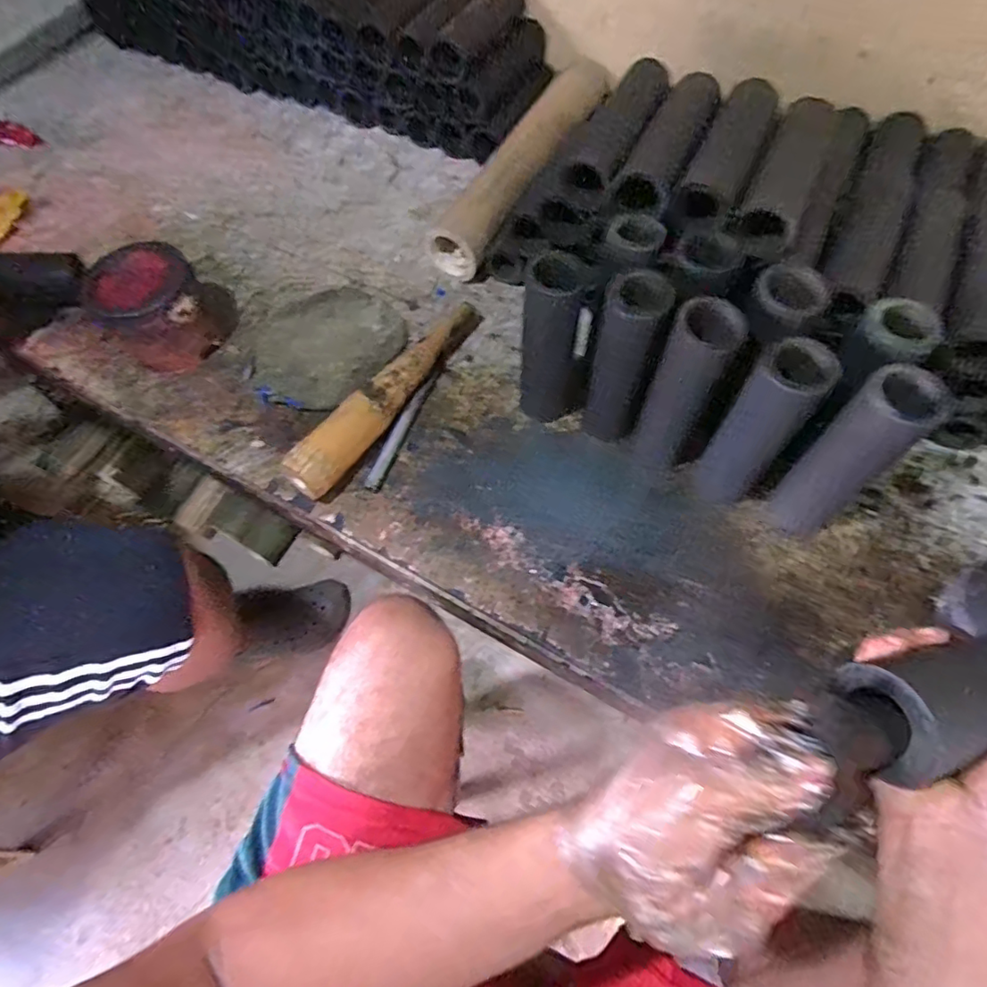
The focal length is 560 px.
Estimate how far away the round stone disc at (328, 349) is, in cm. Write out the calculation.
Edges: (253, 346), (405, 346)
Actual span ~ 17.4 cm
Apparent span = 405 - 253 = 152 px
Depth = focal length * actual span / apparent span = 560 * 17.4 / 152 = 64.1 cm
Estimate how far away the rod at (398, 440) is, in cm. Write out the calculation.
Edges: (429, 378), (371, 491)
Actual span ~ 13.3 cm
Apparent span = sqrt((429 - 371)**2 + (491 - 378)**2) = 127 px
Depth = focal length * actual span / apparent span = 560 * 13.3 / 127 = 58.6 cm
